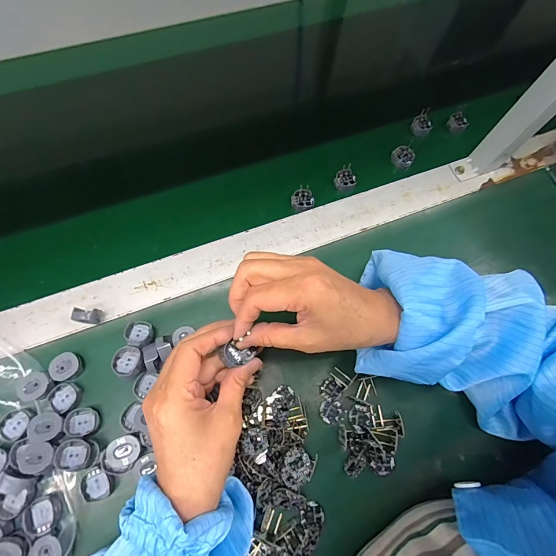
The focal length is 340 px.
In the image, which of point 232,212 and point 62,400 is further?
point 232,212

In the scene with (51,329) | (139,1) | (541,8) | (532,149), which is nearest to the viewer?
(51,329)

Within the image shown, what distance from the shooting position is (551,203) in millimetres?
463

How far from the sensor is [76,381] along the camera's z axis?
1.126 ft

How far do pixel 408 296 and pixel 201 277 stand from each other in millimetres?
225

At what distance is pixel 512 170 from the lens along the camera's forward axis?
0.46m

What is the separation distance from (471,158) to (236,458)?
46.1 cm

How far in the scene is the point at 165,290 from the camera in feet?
1.25

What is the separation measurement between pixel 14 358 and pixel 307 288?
0.31m

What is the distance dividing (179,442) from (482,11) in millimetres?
1060

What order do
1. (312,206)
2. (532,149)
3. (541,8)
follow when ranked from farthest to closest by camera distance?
(541,8) → (532,149) → (312,206)

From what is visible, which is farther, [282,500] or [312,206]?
[312,206]

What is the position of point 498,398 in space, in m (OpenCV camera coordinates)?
(0.198, 0.108, 0.308)

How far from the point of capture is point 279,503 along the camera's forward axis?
31.2 centimetres

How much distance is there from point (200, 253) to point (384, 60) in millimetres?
953

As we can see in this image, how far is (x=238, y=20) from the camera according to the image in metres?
0.82

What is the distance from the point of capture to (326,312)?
0.25m

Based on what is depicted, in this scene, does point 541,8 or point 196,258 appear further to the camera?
point 541,8

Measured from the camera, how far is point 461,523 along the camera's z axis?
9.69 inches

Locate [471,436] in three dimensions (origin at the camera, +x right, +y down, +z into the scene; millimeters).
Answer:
(198, 162, 350)

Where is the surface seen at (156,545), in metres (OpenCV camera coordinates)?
(-0.079, 0.174, 0.223)

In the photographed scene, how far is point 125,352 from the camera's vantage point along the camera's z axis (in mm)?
339

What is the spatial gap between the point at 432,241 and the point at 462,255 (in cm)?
4.7
